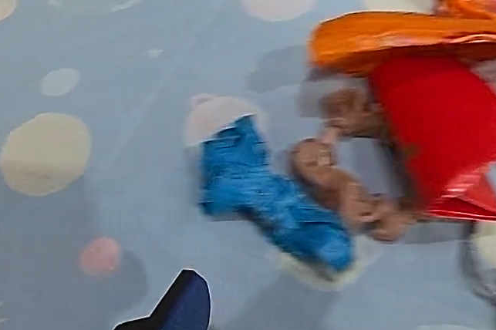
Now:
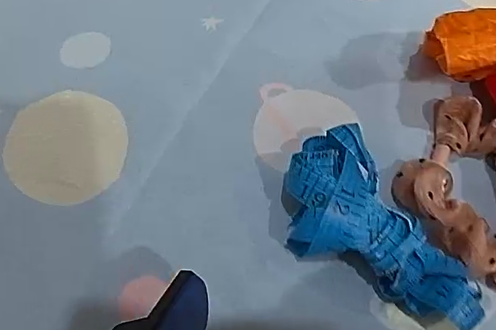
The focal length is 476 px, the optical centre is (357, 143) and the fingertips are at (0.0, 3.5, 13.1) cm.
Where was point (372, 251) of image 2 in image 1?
[258, 206]
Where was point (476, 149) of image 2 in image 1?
[363, 129]
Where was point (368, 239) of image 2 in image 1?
[255, 197]
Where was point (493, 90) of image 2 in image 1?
[377, 80]
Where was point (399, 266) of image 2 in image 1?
[279, 216]
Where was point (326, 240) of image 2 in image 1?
[224, 200]
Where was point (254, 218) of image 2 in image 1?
[179, 192]
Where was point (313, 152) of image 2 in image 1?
[219, 138]
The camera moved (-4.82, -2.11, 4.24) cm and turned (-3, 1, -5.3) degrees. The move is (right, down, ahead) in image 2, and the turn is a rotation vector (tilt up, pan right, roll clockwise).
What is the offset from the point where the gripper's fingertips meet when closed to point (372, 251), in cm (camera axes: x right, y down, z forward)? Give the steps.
Match in image 1: (258, 206)
Lens distortion: small
With the camera's turn undone = (258, 206) rotated by (3, -1, 5.3) degrees = (246, 171)
Shift in x = 246 − 372 = -126 px
Pixels from centre = 246 − 357 = -111 px
Depth = (focal length × move right − pixels from centre × move ahead) ÷ shift = (476 × (-4.82) − (-111) × 4.24) ÷ (-126) = (-2294.32 − (-470.64)) ÷ (-126) = -1823.68 ÷ (-126) = 14.5 cm
Right of the camera = (x − centre x) × depth ÷ focal length = (372 − 357) × 14.5 ÷ 476 = 0.5 cm
Down from the camera = (y − centre y) × depth ÷ focal length = (251 − 143) × 14.5 ÷ 476 = 3.3 cm
From the fingertips = (right, down, depth) − fingertips = (0.5, 3.3, 14.5) − (0.0, 3.5, 13.1) = (0.5, -0.2, 1.4) cm
Between the fingers? maybe
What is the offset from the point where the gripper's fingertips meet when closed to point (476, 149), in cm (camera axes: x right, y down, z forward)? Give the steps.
Match in image 1: (363, 129)
Lens distortion: small
With the camera's turn undone = (363, 129) rotated by (3, -1, 5.3) degrees = (357, 104)
Shift in x = 357 − 476 = -119 px
Pixels from centre = 357 − 357 = 0 px
Depth = (focal length × move right − pixels from centre × move ahead) ÷ shift = (476 × (-4.82) − 0 × 4.24) ÷ (-119) = (-2294.32 − 0) ÷ (-119) = -2294.32 ÷ (-119) = 19.3 cm
Right of the camera = (x − centre x) × depth ÷ focal length = (476 − 357) × 19.3 ÷ 476 = 4.8 cm
Down from the camera = (y − centre y) × depth ÷ focal length = (149 − 143) × 19.3 ÷ 476 = 0.2 cm
From the fingertips = (right, down, depth) − fingertips = (4.8, 0.2, 19.3) − (0.0, 3.5, 13.1) = (4.8, -3.3, 6.2) cm
Between the fingers? no
